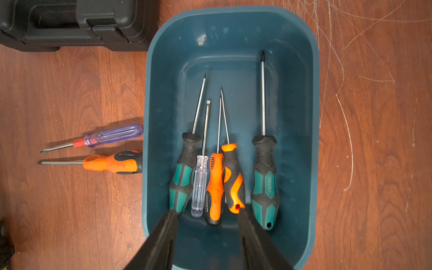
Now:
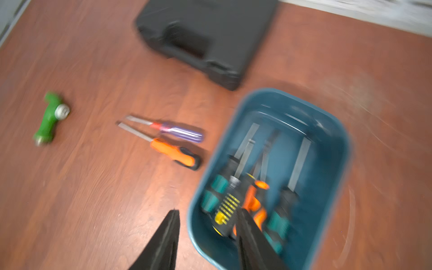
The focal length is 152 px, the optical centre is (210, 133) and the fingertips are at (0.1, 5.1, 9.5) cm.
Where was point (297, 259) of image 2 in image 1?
[299, 215]
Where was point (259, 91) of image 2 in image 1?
[166, 26]
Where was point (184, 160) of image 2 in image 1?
[126, 168]
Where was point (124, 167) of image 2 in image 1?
[73, 207]
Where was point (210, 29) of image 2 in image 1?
out of view
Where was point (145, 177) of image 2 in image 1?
[102, 206]
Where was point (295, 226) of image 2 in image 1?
[284, 173]
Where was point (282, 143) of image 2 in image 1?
[237, 83]
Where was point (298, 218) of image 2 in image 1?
[284, 163]
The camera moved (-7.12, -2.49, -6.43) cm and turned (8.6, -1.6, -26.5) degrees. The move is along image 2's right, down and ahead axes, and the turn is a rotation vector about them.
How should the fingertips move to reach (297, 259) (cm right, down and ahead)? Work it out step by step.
In image 1: (299, 215)
Lens distortion: small
Corrected for the turn = (299, 215) rotated by (-8.6, 1.6, 26.5) degrees = (258, 286)
Disparity in x = 258 − 297 = -39 px
Pixels from centre = 258 − 210 = 48 px
Depth = (focal length × move right − pixels from centre × move ahead) ÷ disparity = (152 × (-7.12) − 48 × (-6.43)) ÷ (-39) = (-1082.24 − (-308.64)) ÷ (-39) = -773.6 ÷ (-39) = 19.8 cm
Right of the camera ≈ 11.4 cm
Down from the camera ≈ 15.4 cm
From the fingertips = (right, down, depth) − fingertips = (11.4, 15.4, 19.8) − (0.1, 5.1, 9.5) = (11.3, 10.3, 10.3) cm
Would the fingertips close on that exact spot? no
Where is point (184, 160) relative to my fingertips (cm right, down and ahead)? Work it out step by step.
In image 1: (126, 168)
Lens distortion: small
Corrected for the turn = (126, 168) rotated by (-8.6, 1.6, 26.5) degrees = (117, 150)
Disparity in x = 117 − 184 = -67 px
Pixels from centre = 117 − 210 = -93 px
Depth = (focal length × move right − pixels from centre × move ahead) ÷ disparity = (152 × (-7.12) − (-93) × (-6.43)) ÷ (-67) = (-1082.24 − 597.99) ÷ (-67) = -1680.23 ÷ (-67) = 25.1 cm
Right of the camera ≈ -4.4 cm
Down from the camera ≈ 4.2 cm
From the fingertips = (right, down, depth) − fingertips = (-4.4, 4.2, 25.1) − (0.1, 5.1, 9.5) = (-4.5, -0.9, 15.6) cm
Would the fingertips close on that exact spot? no
